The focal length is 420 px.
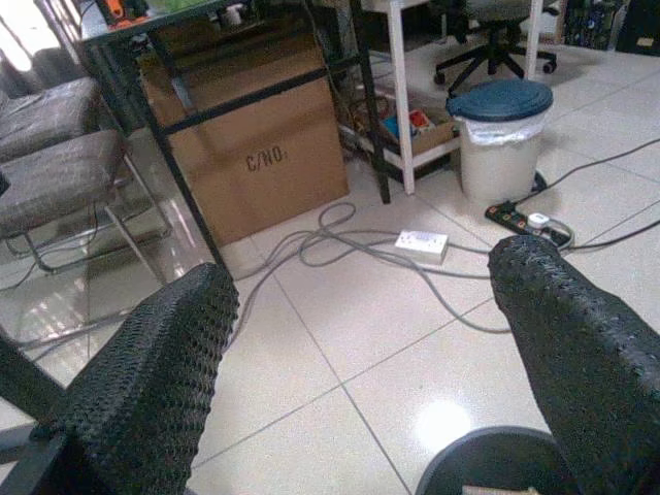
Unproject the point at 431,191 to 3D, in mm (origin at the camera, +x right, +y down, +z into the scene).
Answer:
(328, -185, 1408)

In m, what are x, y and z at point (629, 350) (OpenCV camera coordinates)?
(0.043, 0.015, 0.061)

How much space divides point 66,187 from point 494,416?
1084mm

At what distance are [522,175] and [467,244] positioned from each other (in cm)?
26.4

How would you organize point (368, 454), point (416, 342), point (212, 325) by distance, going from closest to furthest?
point (212, 325) → point (368, 454) → point (416, 342)

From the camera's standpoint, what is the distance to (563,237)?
3.611 feet

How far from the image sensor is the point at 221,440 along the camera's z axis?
0.888 meters

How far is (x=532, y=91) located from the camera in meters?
1.131

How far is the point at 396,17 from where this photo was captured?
108.9cm

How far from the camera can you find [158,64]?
3.764 ft

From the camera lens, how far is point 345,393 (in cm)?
91.5

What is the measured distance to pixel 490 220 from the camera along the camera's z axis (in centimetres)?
123.3

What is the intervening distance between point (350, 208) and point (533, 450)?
0.983 metres

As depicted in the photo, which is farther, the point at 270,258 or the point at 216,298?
the point at 270,258

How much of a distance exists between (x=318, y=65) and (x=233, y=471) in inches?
40.37

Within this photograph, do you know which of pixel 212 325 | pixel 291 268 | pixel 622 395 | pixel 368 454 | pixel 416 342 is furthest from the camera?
pixel 291 268

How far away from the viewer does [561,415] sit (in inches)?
2.89

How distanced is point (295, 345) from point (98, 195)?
23.78 inches

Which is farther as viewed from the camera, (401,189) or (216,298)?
(401,189)

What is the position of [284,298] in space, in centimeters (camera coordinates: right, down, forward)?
(-13.6, 14.3, 116.2)

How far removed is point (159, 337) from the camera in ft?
0.224

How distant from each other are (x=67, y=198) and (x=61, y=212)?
0.156 feet

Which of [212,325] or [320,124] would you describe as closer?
[212,325]
